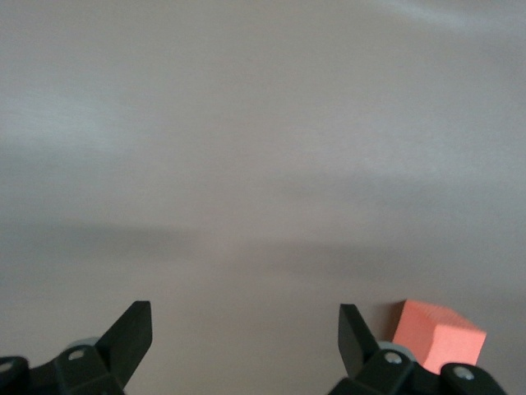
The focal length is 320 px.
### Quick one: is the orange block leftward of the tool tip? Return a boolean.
False

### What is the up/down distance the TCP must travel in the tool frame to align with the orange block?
Nudge it 3.6in down.

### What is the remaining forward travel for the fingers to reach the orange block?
Approx. 6.0in.

